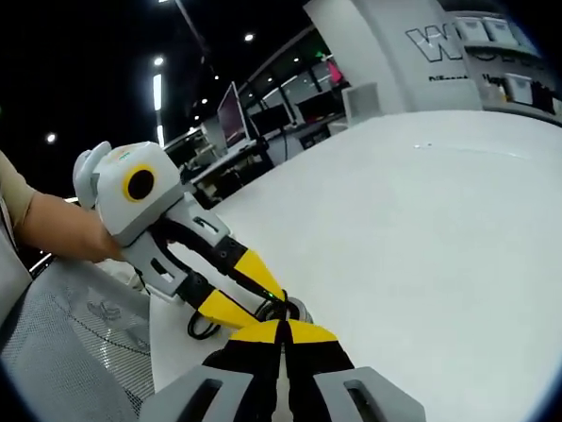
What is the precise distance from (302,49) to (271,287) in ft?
12.384

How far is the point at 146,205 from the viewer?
125mm

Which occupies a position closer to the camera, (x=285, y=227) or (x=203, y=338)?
(x=203, y=338)

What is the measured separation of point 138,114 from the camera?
253.4 centimetres

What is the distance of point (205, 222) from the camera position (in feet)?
0.524

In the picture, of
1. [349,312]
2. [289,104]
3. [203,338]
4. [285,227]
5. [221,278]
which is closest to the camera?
[349,312]

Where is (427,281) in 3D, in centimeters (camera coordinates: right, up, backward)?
(11.0, -5.2, -11.3)

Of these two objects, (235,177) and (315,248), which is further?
(235,177)

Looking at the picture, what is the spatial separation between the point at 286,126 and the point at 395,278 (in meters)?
2.647

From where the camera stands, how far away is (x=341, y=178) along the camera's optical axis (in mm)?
350

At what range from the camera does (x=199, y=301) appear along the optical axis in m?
0.118

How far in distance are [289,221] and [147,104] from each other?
11.958 ft

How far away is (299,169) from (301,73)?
3446mm

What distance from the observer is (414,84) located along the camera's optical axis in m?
1.393

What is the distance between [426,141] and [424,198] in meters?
0.267

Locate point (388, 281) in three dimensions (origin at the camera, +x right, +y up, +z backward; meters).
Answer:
(0.085, -0.055, -0.133)

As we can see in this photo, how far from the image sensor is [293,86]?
3.265 meters

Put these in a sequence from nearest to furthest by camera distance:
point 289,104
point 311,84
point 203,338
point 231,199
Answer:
point 203,338 < point 231,199 < point 311,84 < point 289,104

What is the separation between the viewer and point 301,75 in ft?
9.928

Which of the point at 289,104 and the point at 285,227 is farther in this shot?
the point at 289,104

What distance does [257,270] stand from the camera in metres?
0.144

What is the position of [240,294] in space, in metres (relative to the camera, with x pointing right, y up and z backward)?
(-0.043, -0.087, -0.195)

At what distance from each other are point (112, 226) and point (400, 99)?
93.31 inches
